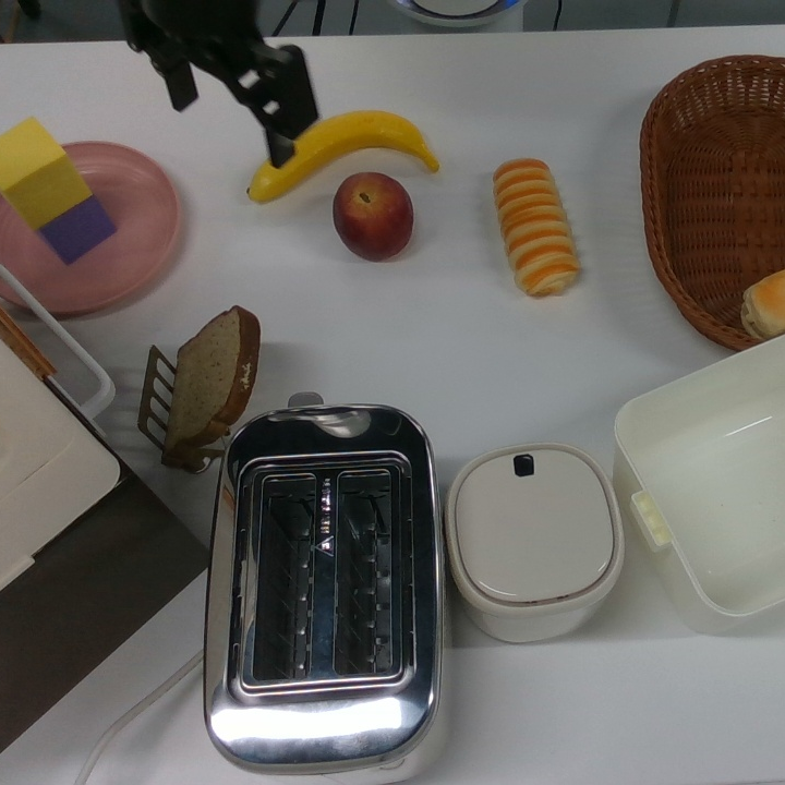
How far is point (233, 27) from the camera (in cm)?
60.8
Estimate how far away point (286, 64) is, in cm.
62.1
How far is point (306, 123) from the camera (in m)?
0.663
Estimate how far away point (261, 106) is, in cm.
65.6
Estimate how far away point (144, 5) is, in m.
0.598
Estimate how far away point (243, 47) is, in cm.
62.2
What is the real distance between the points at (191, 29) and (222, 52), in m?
0.036
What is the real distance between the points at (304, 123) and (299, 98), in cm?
2.0
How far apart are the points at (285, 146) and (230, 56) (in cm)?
7.4
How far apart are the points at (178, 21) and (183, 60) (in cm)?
11.5
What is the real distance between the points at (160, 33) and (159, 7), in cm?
11.2
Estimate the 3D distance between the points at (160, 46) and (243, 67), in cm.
7.0
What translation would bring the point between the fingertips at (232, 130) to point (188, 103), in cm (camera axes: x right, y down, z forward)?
-3.6, -2.3, 0.8
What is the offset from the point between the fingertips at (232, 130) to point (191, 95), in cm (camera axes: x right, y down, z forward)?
-3.3, -2.8, 0.7
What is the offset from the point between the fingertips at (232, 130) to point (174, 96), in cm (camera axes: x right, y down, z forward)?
-4.0, -2.3, -0.8
